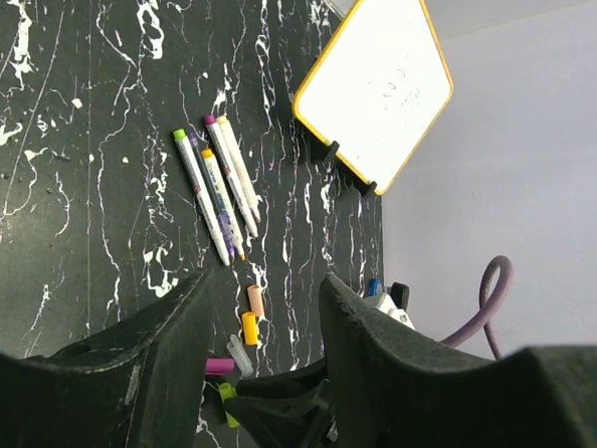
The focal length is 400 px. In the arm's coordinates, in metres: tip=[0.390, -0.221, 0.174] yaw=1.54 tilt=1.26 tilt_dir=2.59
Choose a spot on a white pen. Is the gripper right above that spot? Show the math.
White pen: at (182, 142)
Going straight down, the gripper lands at: (45, 275)
Error right in the image ≈ 0.097 m
Error up in the image ≈ 0.108 m
Image right, in the arm's axes = (cos(yaw), sin(yaw)) = (cos(1.54), sin(1.54)) = (0.031, 1.000)
Image up, in the arm's axes = (-sin(yaw), cos(yaw)) = (-1.000, 0.031)
Move = error right * image right + error up * image up = 0.097 * (0.031, 1.000) + 0.108 * (-1.000, 0.031) = (-0.105, 0.100) m
New position = tip + move = (0.390, -0.221) + (-0.105, 0.100) = (0.285, -0.121) m
Length of the move = sqrt((-0.105)^2 + 0.100^2) = 0.145 m
Lined up (within 0.02 m)? 0.145 >= 0.02, so no
